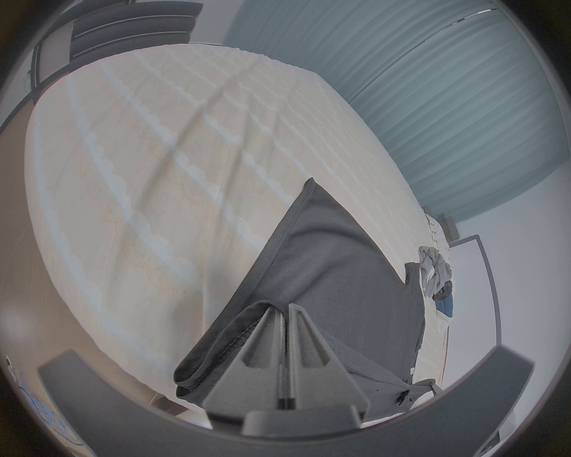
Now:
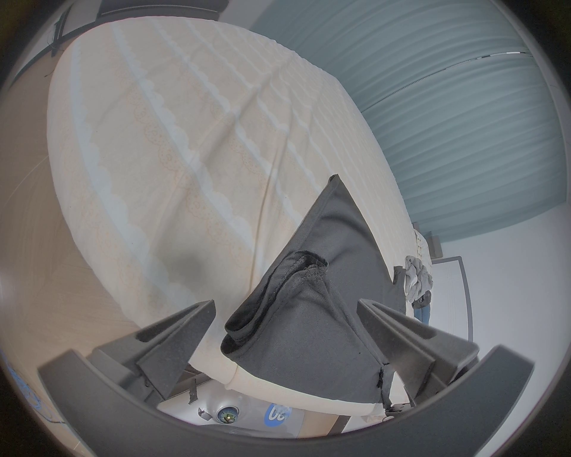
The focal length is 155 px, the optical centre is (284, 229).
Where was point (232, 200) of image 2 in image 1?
[171, 241]
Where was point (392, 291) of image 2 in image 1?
[405, 293]
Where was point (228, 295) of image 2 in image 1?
[178, 340]
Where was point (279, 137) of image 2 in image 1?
[231, 151]
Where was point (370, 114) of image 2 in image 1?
[358, 102]
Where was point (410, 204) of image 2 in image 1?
[417, 188]
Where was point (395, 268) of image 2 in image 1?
[406, 265]
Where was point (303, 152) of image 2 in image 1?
[265, 161]
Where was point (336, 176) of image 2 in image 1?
[311, 180]
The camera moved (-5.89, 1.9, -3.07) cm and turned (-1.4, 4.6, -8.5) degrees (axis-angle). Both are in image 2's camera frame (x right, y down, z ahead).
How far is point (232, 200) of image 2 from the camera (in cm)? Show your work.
Match in image 1: (171, 241)
Lens distortion: too large to triangulate
Estimated depth ~ 13.9 cm
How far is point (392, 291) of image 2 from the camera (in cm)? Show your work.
Match in image 1: (405, 293)
Lens distortion: too large to triangulate
Estimated depth ~ 38.4 cm
